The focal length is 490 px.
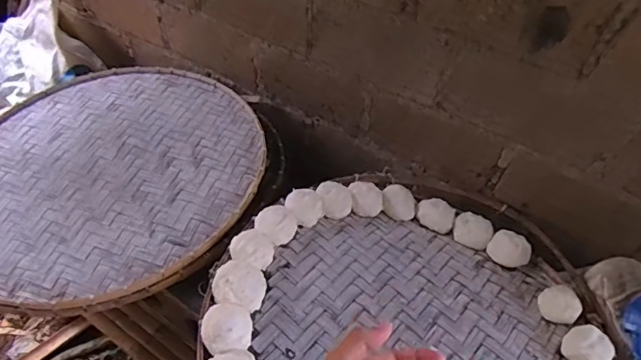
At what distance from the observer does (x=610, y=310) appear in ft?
2.961

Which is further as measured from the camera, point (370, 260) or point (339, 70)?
point (339, 70)

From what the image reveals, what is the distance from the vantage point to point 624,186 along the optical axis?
0.906m

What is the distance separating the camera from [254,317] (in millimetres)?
854

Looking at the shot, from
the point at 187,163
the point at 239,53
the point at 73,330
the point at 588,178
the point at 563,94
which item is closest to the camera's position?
the point at 563,94

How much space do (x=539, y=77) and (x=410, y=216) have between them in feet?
1.264

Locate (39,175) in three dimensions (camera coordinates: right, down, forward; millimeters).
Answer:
(-598, -9, 1017)

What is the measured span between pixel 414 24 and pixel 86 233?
2.438ft

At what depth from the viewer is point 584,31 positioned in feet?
2.507

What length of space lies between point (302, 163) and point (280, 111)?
0.156 meters

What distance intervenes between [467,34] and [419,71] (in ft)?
0.478

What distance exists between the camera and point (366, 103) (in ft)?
3.621

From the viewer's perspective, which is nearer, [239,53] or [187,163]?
[187,163]

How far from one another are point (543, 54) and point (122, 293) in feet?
2.711

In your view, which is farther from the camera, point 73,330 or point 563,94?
point 73,330

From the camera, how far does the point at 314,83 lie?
1160 mm

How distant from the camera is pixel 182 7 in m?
1.206

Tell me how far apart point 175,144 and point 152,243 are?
27.0 centimetres

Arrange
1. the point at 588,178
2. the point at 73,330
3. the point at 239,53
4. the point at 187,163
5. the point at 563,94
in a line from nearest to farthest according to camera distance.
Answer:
the point at 563,94 < the point at 588,178 < the point at 187,163 < the point at 239,53 < the point at 73,330

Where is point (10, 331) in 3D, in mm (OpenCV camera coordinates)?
(-902, 440, 1383)

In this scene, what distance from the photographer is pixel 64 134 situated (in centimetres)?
111.5

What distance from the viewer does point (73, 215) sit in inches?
37.66

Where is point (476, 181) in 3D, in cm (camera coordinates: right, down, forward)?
(34.7, 0.4, 109.6)
